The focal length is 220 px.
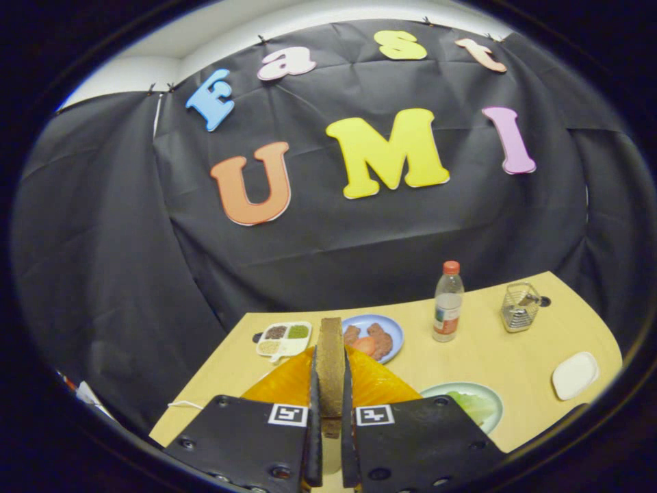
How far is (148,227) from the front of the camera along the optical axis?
0.660 m

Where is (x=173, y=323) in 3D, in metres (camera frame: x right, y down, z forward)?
(-0.658, 0.366, 0.700)

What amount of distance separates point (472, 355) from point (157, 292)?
1070 millimetres

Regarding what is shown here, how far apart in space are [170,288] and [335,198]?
78.7 cm

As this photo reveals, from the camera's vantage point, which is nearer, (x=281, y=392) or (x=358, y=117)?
(x=281, y=392)

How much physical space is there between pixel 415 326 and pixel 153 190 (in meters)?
1.126

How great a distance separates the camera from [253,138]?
716 millimetres

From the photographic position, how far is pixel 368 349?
1.563 feet

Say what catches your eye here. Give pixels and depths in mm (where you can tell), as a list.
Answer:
- pale green plate [491, 400]
- orange cap [451, 268]: 394 mm
- light wooden table [506, 356]
- white dish [575, 375]
- wire basket [520, 308]

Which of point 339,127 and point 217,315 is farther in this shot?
point 217,315

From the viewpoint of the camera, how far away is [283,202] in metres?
0.779

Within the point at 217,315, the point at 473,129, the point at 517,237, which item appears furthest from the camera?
the point at 217,315

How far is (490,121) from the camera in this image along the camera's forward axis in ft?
1.612

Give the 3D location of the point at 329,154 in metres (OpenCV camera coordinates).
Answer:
(0.001, -0.364, 0.700)

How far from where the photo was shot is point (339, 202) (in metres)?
0.750

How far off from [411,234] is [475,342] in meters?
0.458

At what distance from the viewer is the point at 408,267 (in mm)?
762

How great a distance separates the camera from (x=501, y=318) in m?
0.425
